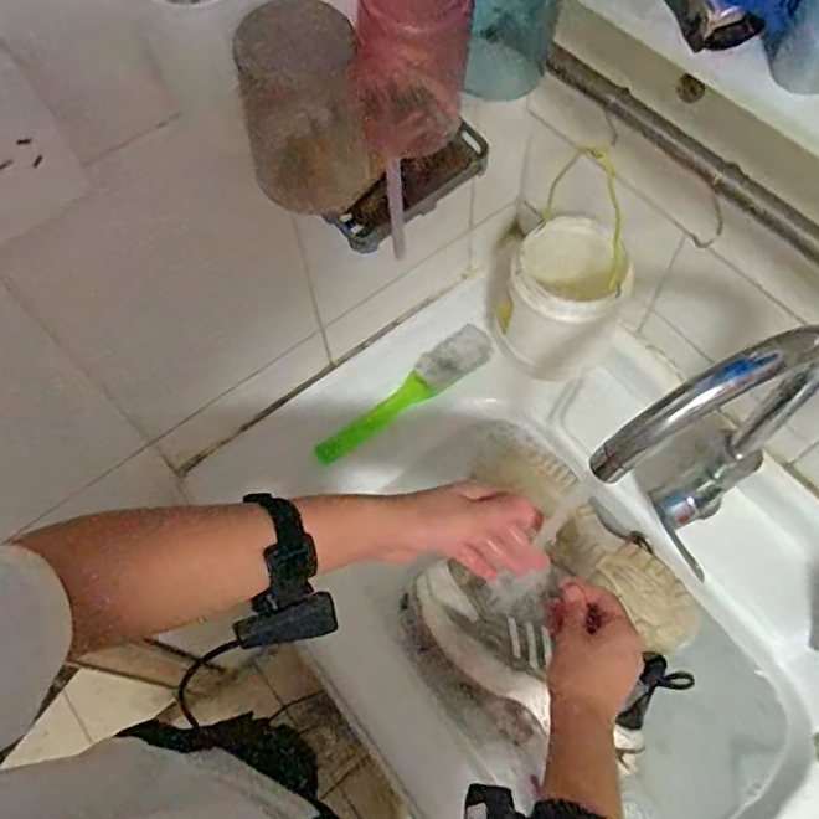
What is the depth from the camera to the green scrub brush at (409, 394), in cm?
80.7
